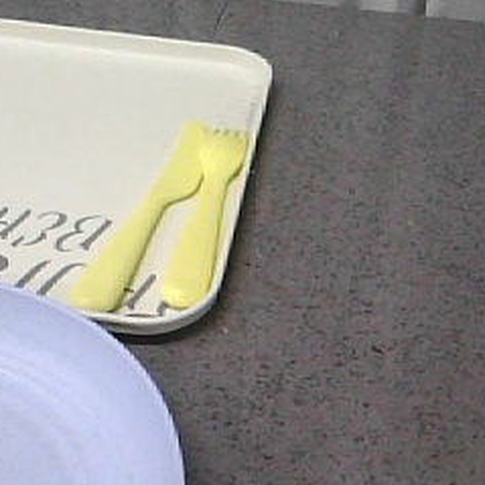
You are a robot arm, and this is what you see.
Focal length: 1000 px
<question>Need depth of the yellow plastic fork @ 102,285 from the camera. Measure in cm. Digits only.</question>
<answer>44.3</answer>
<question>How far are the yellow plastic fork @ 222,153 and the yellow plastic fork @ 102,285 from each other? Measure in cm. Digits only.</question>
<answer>12.0</answer>
